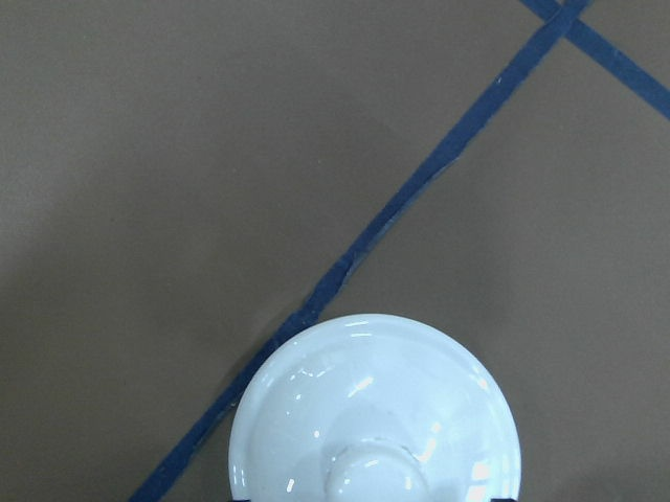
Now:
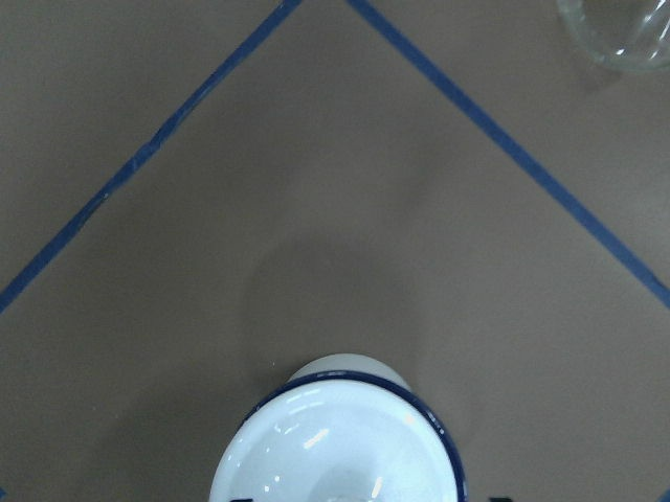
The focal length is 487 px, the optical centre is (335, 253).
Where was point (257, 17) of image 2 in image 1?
[463, 97]
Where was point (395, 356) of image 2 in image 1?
out of view
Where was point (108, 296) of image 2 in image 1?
out of view
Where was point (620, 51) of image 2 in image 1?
out of view
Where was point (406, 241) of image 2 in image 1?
out of view
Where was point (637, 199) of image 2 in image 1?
out of view
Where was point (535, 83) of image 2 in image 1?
out of view
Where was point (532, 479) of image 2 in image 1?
out of view
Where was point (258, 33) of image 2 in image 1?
[468, 125]
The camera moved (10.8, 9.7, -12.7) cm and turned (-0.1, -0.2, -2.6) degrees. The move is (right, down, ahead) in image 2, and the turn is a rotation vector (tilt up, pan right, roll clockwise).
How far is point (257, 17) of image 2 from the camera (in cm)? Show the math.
Match in image 1: (463, 97)
Lens distortion: small
With the camera's turn undone = (463, 97) rotated by (0.1, 0.2, 2.6) degrees = (472, 102)
Shift in x = 472 - 257 = 215 px
Pixels from centre = 472 - 335 = 137 px
Depth = (focal length · move right - pixels from centre · move ahead) / shift = (487 · 10.8 - 137 · (-12.7)) / 215 = (5259.6 - (-1739.9)) / 215 = 6999.5 / 215 = 32.6 cm
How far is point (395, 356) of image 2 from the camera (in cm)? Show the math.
Match in image 1: out of view, so can't triangulate
Estimated depth ≈ 30.9 cm
